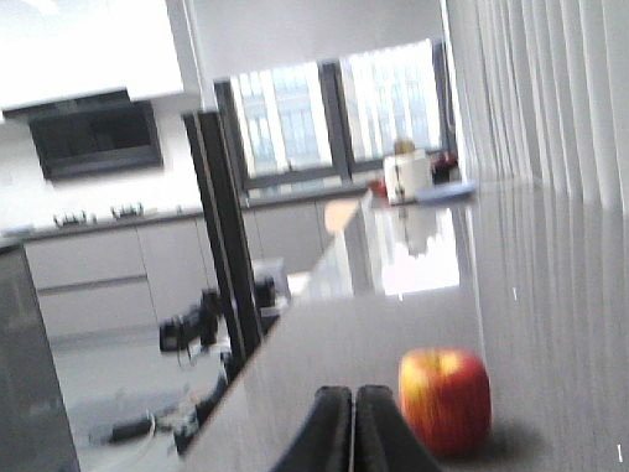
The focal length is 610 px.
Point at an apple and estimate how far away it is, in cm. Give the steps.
Pixel: (445, 384)
Endpoints: (442, 348), (448, 456)
Size in pixels = sqrt((448 - 442)**2 + (456 - 348)**2) = 108 px
Actual size ~ 7.8 cm
Depth = focal length * actual size / size in pixels = 610 * 7.8 / 108 = 44.1 cm
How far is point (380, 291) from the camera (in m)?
0.997
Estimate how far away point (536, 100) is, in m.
2.008
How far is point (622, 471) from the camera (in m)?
0.387
